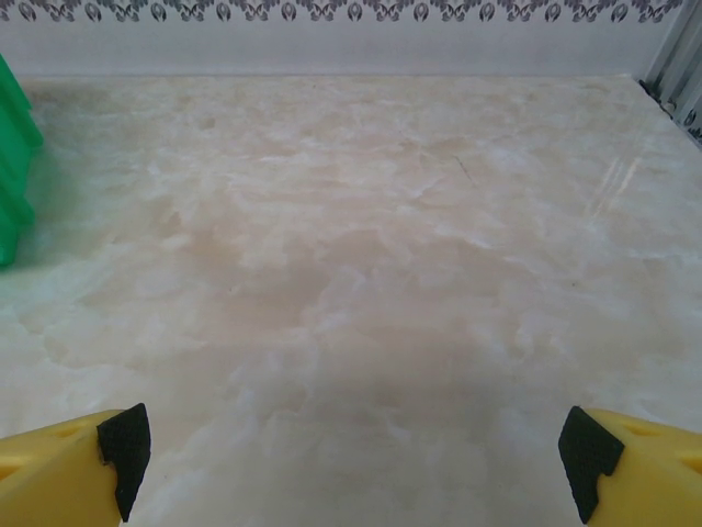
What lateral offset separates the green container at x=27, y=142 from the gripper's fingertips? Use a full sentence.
With respect to the gripper tips, the lateral displacement of the green container at x=27, y=142 is 9.0 in left.
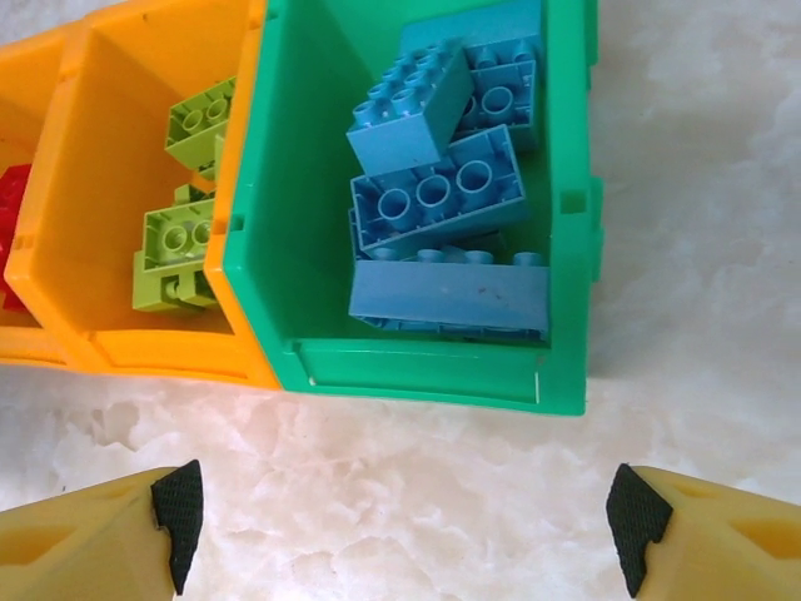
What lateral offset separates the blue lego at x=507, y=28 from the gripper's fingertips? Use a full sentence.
With respect to the gripper tips, the lateral displacement of the blue lego at x=507, y=28 is 1.7 in right.
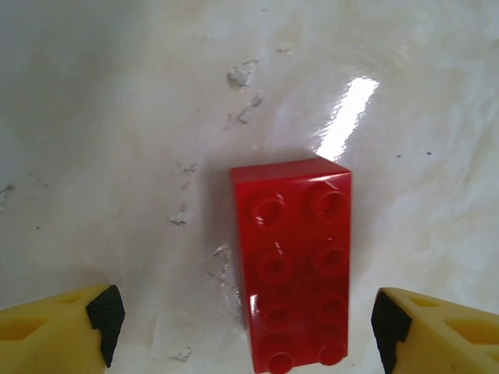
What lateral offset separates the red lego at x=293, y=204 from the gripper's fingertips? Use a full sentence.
With respect to the gripper tips, the lateral displacement of the red lego at x=293, y=204 is 0.5 in right.
